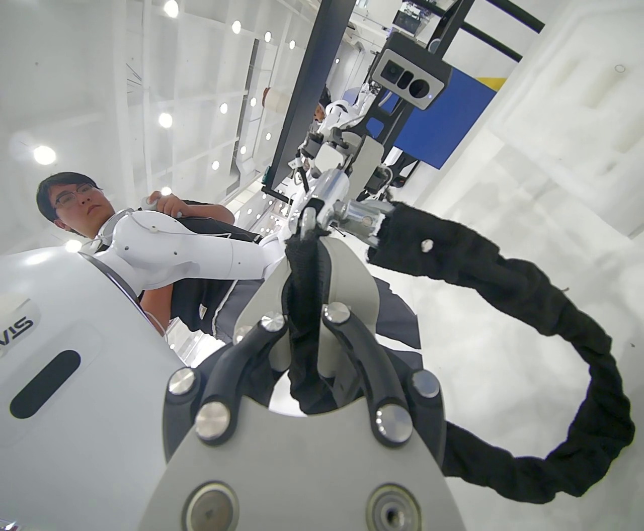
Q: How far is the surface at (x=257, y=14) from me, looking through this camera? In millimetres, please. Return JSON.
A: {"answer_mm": 4309}
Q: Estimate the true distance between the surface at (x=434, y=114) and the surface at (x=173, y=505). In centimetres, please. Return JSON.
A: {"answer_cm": 206.3}
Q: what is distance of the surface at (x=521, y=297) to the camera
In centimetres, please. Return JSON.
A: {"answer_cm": 13.2}
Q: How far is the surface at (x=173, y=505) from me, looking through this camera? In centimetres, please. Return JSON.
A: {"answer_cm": 4.4}
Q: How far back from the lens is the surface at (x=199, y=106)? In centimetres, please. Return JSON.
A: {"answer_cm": 422.9}
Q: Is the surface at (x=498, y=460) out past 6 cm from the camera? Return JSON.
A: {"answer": true}
